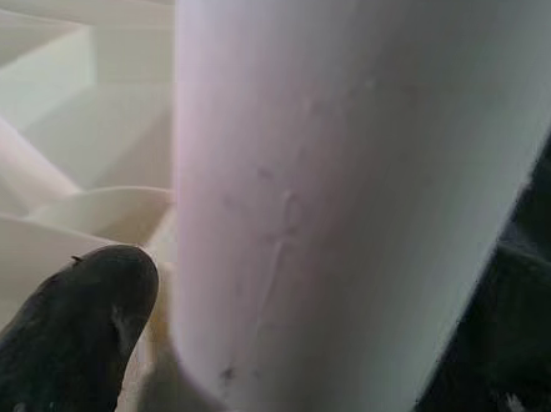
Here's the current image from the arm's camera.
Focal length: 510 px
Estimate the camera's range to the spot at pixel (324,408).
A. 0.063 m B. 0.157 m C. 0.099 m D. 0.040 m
A. 0.063 m
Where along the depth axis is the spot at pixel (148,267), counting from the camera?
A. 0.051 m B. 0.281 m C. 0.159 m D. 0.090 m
D. 0.090 m
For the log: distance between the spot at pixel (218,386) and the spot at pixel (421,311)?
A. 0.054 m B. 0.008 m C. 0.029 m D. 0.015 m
C. 0.029 m
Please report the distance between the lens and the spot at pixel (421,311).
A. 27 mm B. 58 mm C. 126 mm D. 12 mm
B. 58 mm
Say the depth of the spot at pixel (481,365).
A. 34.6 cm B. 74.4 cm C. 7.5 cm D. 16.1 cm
C. 7.5 cm
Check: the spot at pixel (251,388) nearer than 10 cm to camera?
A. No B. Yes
B. Yes
